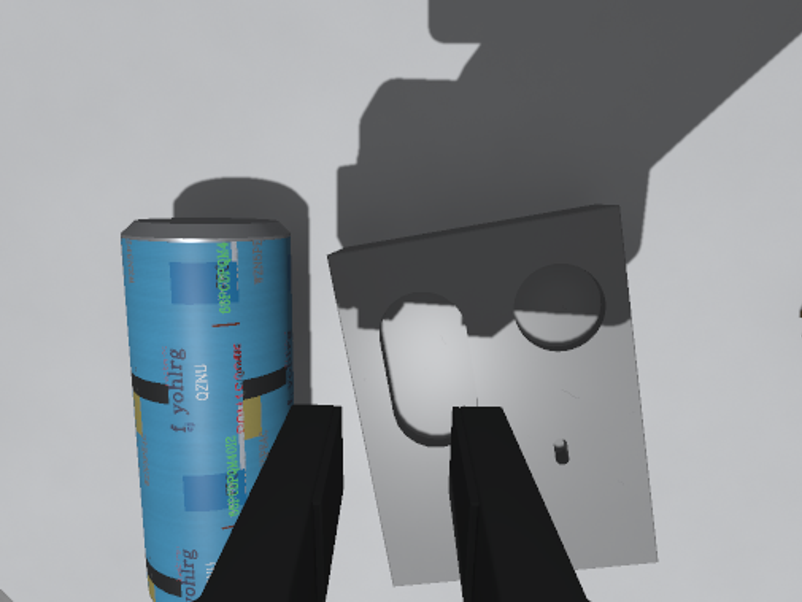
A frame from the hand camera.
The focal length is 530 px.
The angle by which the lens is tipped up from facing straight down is 12°.
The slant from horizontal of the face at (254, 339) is 52°.
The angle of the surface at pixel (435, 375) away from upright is 90°.
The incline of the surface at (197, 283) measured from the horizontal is 17°.
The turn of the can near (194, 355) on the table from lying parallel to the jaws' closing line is 90°.
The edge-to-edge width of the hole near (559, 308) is 2.9cm.
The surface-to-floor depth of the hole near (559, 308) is 0.6cm.
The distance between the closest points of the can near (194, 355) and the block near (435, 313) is 1.4cm.
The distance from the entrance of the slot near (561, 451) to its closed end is 0.9cm.
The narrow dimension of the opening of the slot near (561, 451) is 0.4cm.
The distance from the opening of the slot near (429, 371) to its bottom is 0.7cm.
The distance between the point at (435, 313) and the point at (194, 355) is 7.7cm.
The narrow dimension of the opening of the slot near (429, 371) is 2.9cm.
